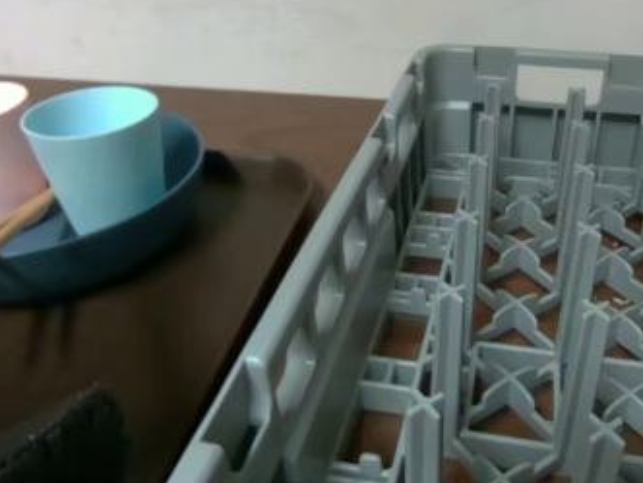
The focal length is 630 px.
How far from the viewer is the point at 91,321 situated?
0.37 metres

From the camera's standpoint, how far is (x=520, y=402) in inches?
11.05

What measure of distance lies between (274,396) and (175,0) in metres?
0.51

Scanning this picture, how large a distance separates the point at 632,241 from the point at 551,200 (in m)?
0.06

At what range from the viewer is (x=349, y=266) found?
0.29 meters

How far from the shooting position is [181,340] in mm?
353

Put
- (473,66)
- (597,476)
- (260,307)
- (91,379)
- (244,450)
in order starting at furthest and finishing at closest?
(473,66) > (260,307) > (91,379) > (244,450) > (597,476)

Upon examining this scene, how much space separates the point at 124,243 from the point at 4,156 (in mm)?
96

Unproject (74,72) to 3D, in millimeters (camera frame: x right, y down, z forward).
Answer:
(-256, -178, 697)

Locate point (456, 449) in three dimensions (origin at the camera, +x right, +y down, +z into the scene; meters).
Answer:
(0.057, 0.087, 0.262)

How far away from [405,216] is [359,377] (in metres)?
0.13

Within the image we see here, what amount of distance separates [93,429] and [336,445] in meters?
0.18

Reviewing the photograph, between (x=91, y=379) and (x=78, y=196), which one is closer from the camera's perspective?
(x=91, y=379)

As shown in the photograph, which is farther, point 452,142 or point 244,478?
point 452,142

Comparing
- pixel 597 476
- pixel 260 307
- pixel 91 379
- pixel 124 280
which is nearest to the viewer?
pixel 597 476

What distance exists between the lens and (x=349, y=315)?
0.28m

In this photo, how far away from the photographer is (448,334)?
0.762ft

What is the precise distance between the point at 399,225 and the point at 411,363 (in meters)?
0.10

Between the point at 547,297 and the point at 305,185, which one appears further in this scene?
the point at 305,185

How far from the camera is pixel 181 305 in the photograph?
0.38 meters

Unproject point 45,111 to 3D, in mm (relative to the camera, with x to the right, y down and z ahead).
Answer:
(-164, -79, 403)

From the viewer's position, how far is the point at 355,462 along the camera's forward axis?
27.5 centimetres

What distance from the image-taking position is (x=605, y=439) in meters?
0.17
